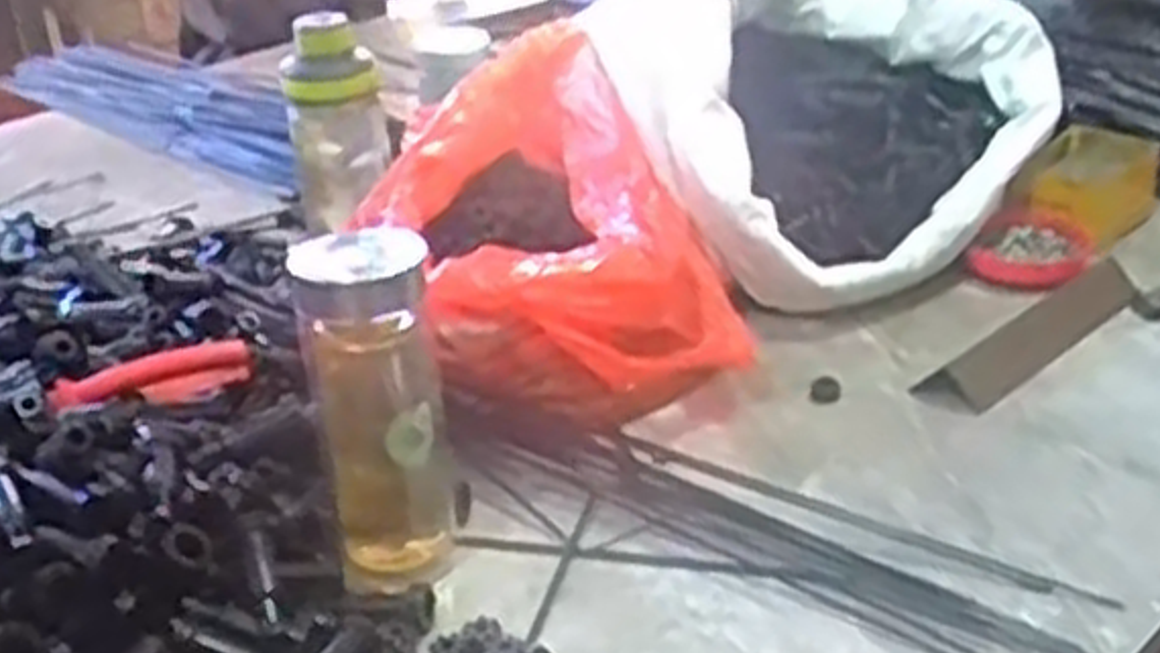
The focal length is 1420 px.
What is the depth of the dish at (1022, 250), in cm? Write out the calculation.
Edges: (968, 248), (1094, 255)
Actual size ≈ 9.3 cm
Apparent size = √((1094 - 968)² + (255 - 248)²) = 126 px
Distance from the camera = focal length · actual size / apparent size = 1420 · 9.3 / 126 = 104.8 cm
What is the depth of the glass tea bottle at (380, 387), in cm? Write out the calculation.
Edges: (350, 229), (408, 589)
Actual size ≈ 18.4 cm
Apparent size = √((408 - 350)² + (589 - 229)²) = 365 px
Distance from the camera = focal length · actual size / apparent size = 1420 · 18.4 / 365 = 71.6 cm
